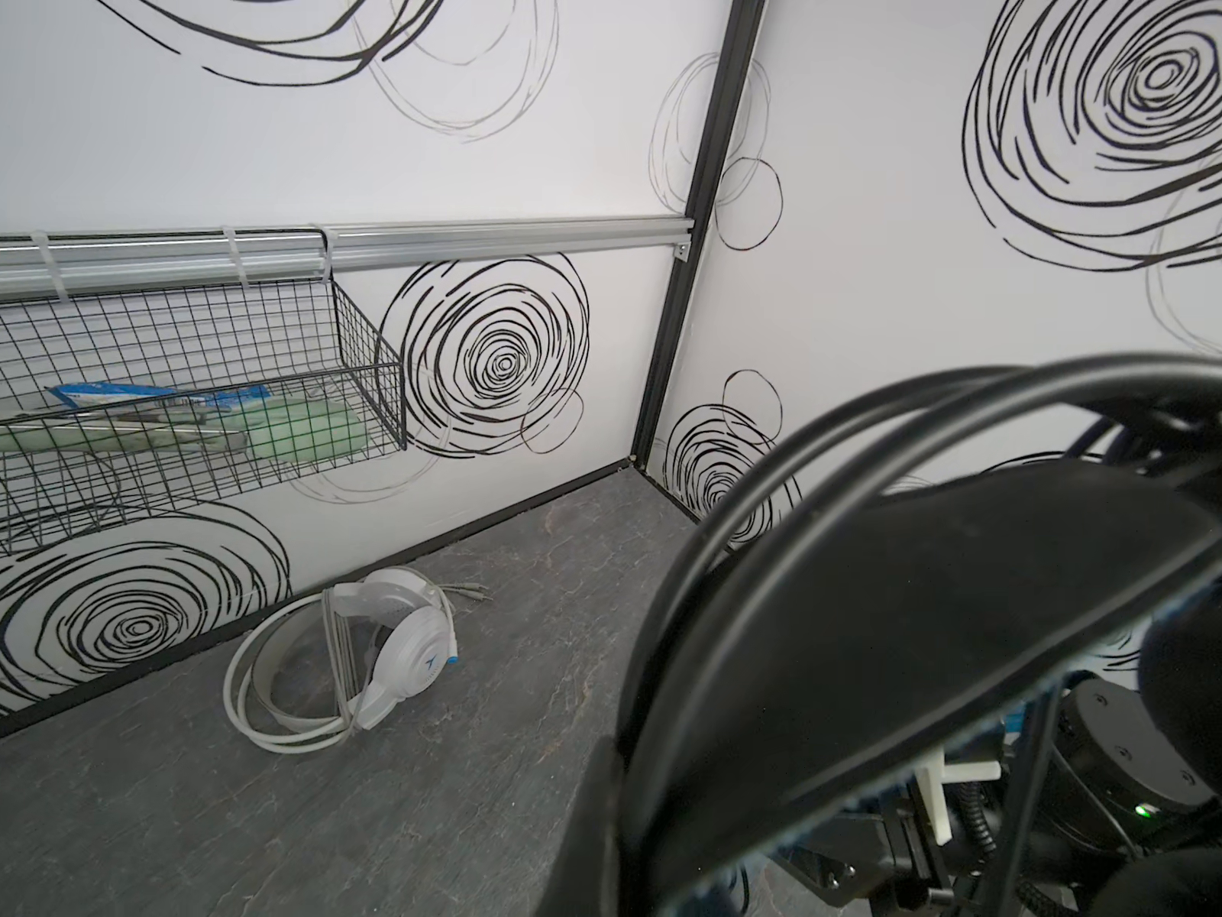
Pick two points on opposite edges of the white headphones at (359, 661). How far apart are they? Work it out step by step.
Actual size ≈ 16.3 cm
Edge pixels: (327, 589), (384, 716)
Apparent size = √((384 − 327)² + (716 − 589)²) = 139 px
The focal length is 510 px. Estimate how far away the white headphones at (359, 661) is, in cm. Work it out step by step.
Distance from the camera = focal length × actual size ÷ apparent size = 510 × 16.3 ÷ 139 = 59.8 cm
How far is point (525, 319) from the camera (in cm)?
71.1
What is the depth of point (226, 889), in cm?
44.5
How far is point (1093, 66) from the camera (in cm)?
45.9
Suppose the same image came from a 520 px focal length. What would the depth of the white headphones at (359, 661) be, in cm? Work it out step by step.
Distance from the camera = focal length × actual size ÷ apparent size = 520 × 16.3 ÷ 139 = 61.0 cm
